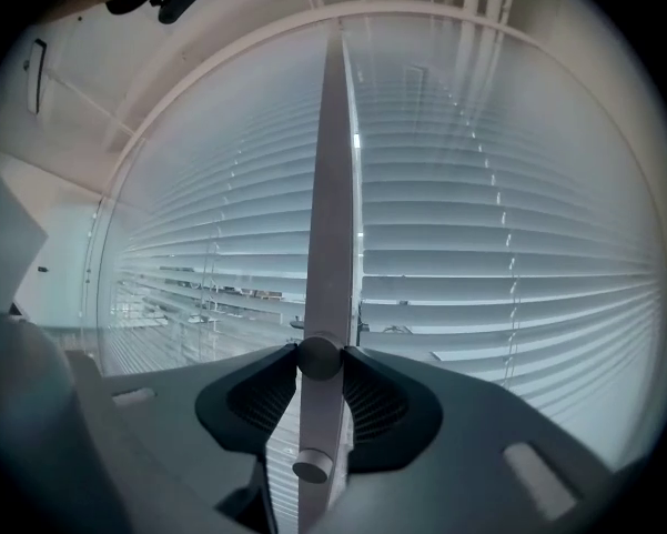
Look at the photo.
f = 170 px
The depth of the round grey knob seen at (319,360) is 10.1 cm.
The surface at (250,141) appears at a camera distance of 22.4 cm.
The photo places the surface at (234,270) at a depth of 18.8 cm.
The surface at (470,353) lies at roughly 12.1 cm from the camera.
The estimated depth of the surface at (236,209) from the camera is 20.3 cm.
